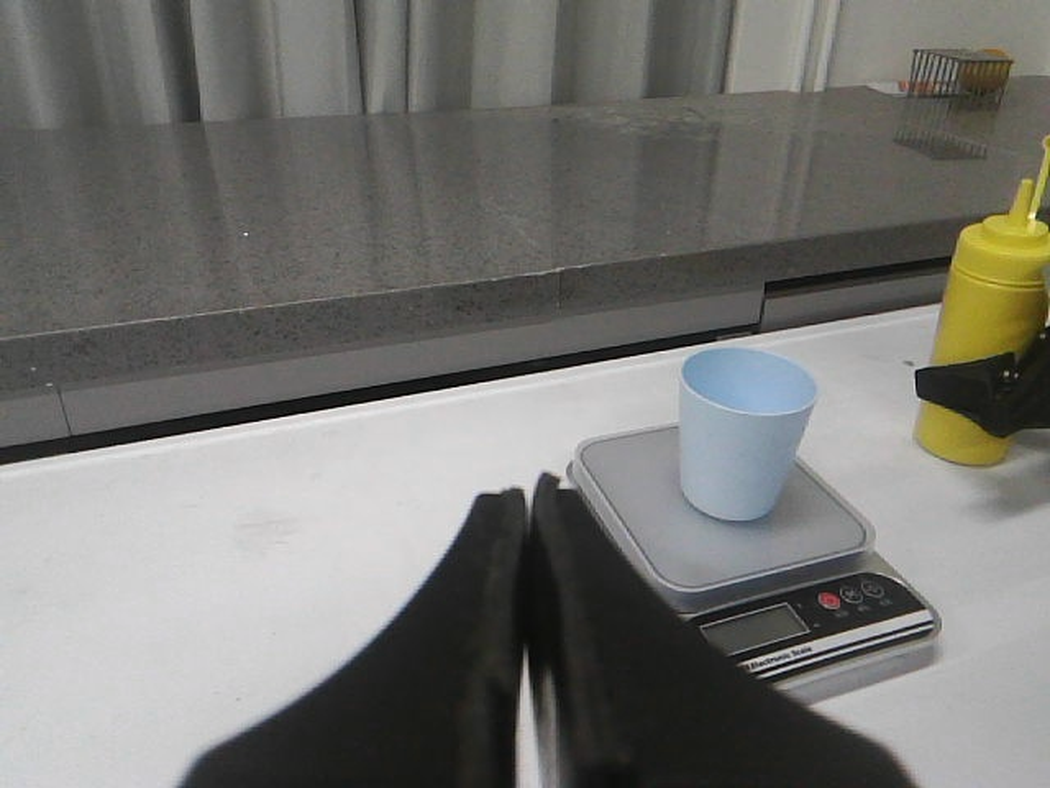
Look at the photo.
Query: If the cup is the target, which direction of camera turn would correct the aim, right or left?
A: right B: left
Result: A: right
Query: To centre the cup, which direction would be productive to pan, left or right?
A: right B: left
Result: A: right
